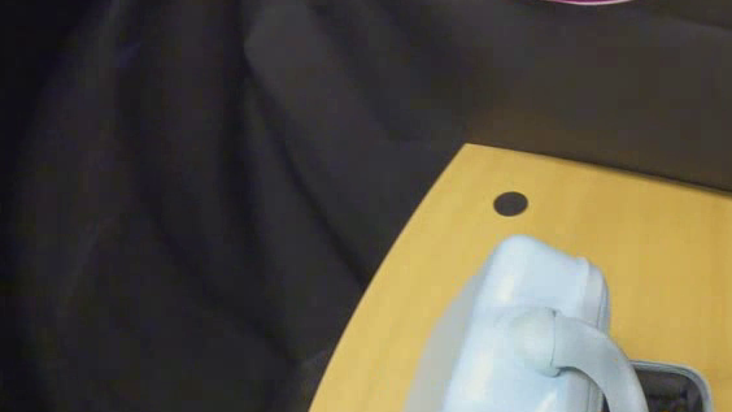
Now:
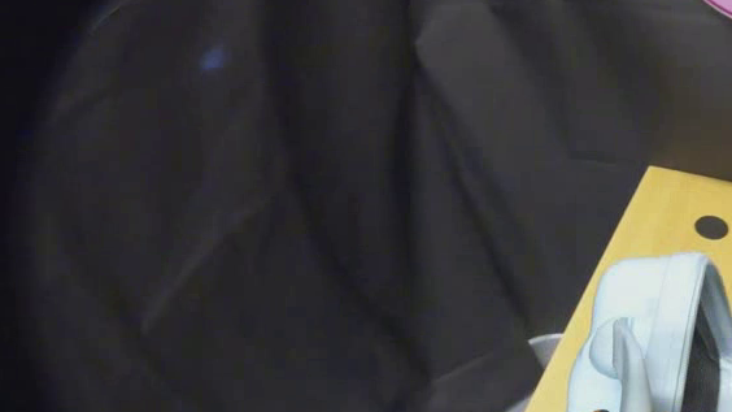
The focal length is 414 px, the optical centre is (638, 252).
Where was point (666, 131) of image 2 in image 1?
[479, 110]
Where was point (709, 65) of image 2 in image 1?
[496, 40]
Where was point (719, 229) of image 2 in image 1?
[518, 205]
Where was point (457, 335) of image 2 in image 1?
[314, 323]
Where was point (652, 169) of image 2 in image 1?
[467, 147]
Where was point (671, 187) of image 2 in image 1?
[480, 164]
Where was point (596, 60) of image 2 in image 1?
[399, 44]
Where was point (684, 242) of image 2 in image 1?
[480, 220]
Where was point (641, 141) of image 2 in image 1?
[453, 121]
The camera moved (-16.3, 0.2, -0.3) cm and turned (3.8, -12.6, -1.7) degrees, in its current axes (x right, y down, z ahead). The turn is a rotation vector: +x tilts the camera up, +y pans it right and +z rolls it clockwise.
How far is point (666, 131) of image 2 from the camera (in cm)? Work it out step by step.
Match in image 1: (479, 110)
Lens distortion: too large to triangulate
Depth ≈ 62.4 cm
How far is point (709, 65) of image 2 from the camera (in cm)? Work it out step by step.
Match in image 1: (496, 40)
Lens distortion: too large to triangulate
Depth ≈ 49.4 cm
